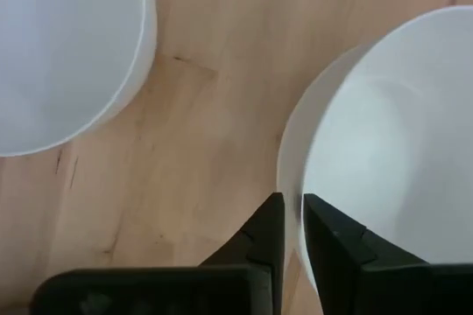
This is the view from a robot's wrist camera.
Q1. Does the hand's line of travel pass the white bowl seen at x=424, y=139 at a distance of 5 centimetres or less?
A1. no

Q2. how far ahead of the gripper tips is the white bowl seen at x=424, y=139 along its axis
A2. 91 millimetres

